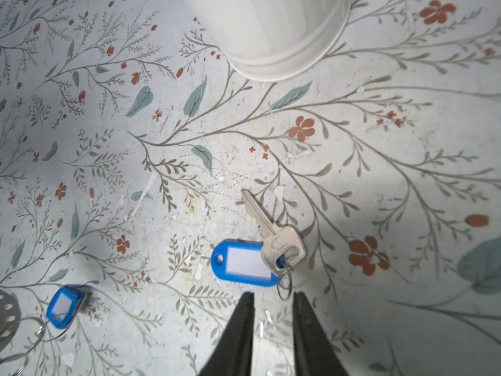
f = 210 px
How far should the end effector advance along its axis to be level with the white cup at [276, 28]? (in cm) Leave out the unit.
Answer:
6.3
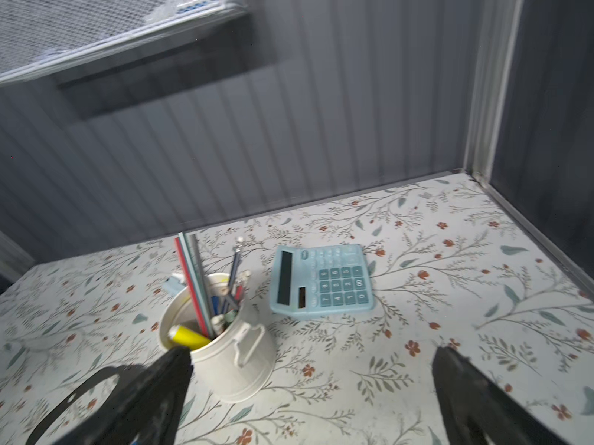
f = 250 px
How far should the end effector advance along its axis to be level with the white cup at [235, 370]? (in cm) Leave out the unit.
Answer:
10.9
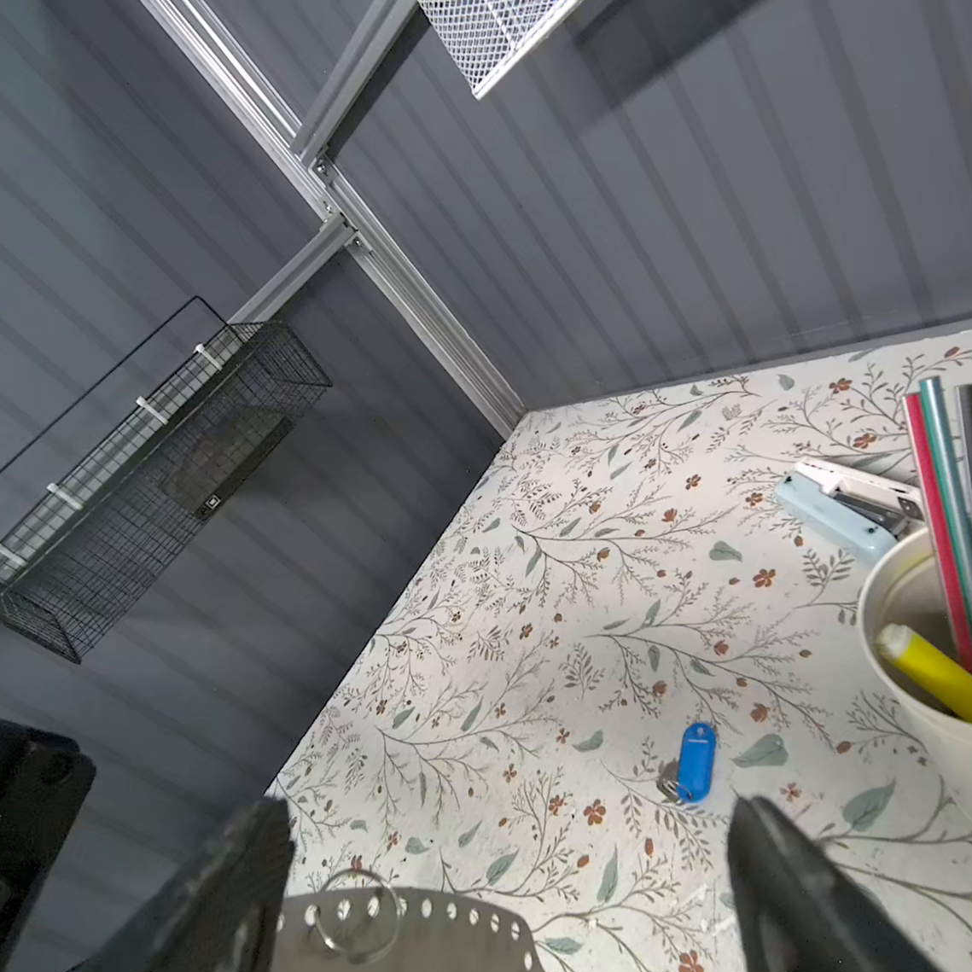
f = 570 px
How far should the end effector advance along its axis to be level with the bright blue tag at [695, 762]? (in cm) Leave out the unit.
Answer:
19.5
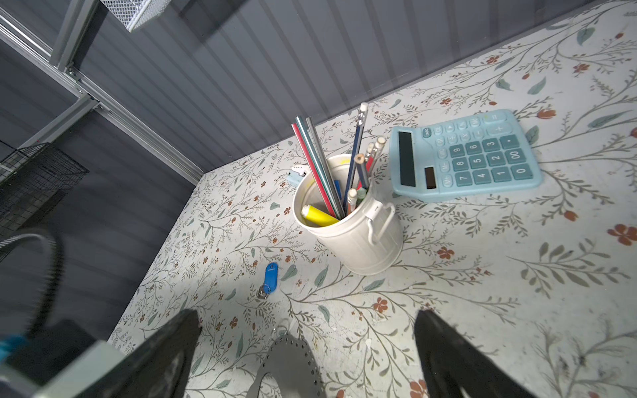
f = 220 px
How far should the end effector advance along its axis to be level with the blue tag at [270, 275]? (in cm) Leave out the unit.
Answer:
21.3
